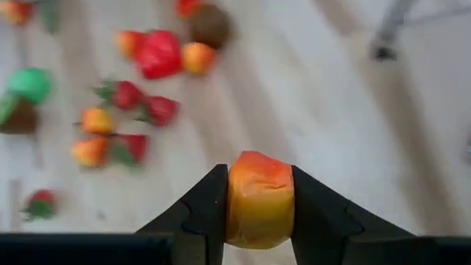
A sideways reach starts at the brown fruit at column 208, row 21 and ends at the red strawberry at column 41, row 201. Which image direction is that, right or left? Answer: left
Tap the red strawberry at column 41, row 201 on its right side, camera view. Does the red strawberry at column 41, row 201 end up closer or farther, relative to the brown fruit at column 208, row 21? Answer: farther
